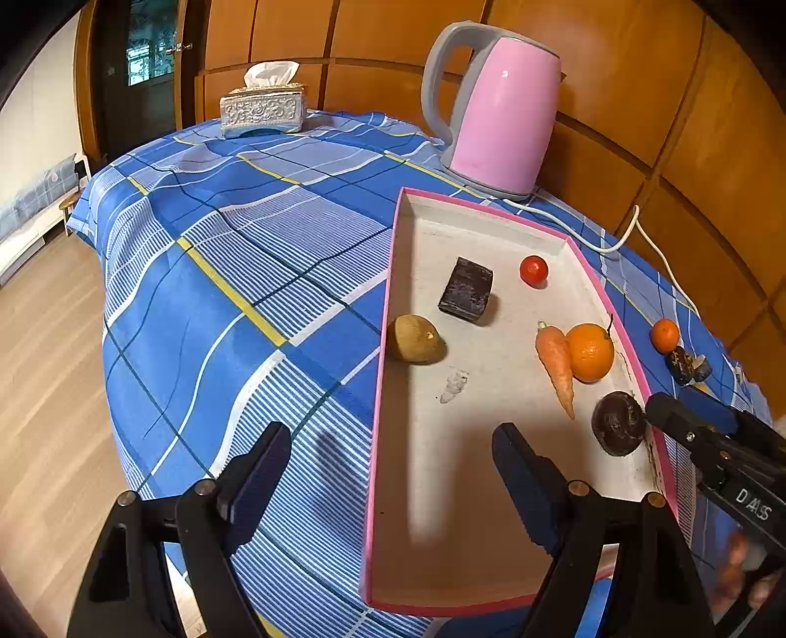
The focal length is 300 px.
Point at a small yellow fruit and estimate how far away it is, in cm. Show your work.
Position in the image: (413, 337)
Opposite edges: (387, 336), (442, 340)
Apparent size = sqrt((442 - 387)^2 + (340 - 336)^2) = 55 px
Physical size ≈ 3.0 cm
Depth = focal length * physical size / apparent size = 300 * 3.0 / 55 = 16.4 cm
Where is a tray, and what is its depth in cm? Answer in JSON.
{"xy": [448, 545], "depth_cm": 11.0}
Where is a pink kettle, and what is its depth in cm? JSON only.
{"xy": [497, 134], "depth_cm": 29.2}
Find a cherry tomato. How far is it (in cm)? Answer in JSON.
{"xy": [533, 271], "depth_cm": 22.7}
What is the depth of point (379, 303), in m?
0.194
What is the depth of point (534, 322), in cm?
21.0
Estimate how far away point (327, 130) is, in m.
0.462
